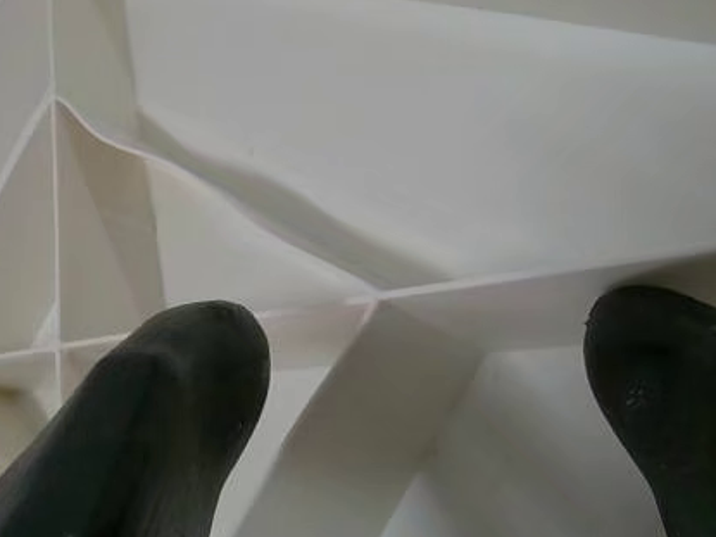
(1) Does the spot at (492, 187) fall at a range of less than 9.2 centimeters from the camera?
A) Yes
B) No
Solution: B) No
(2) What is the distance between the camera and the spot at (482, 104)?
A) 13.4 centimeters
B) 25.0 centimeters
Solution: A) 13.4 centimeters
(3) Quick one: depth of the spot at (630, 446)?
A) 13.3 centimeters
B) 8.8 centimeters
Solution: B) 8.8 centimeters
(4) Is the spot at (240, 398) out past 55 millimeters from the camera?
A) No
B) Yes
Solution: B) Yes
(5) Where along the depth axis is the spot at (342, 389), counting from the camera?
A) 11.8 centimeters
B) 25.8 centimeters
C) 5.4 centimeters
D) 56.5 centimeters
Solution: A) 11.8 centimeters
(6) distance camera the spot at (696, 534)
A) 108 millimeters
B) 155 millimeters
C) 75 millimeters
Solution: C) 75 millimeters
